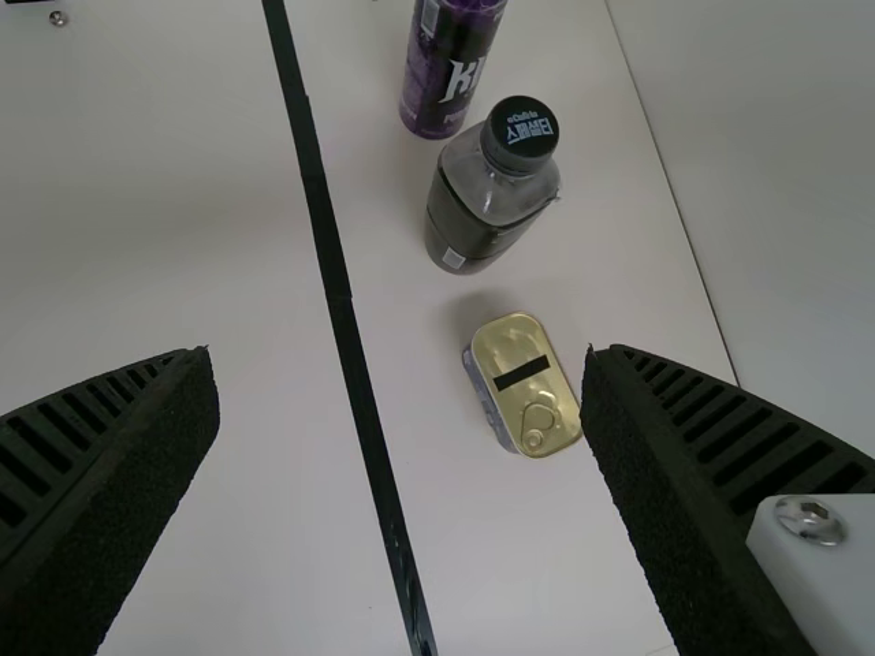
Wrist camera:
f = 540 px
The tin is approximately 2.4in in width.
